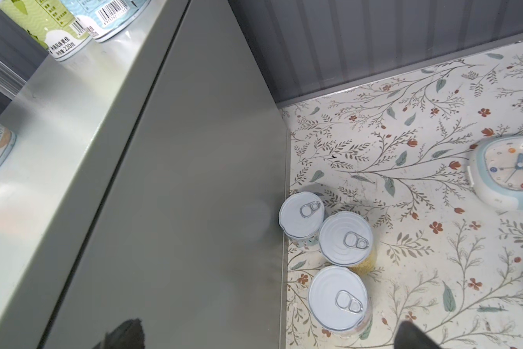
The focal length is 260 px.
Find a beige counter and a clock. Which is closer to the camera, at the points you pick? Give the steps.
Beige counter: at (167, 184), depth ≈ 21.3 cm
Clock: at (520, 173), depth ≈ 34.6 cm
Depths: 21.3 < 34.6
Closer to the camera: beige counter
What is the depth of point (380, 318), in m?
0.35
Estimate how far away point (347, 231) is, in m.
0.37
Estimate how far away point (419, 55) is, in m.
0.56
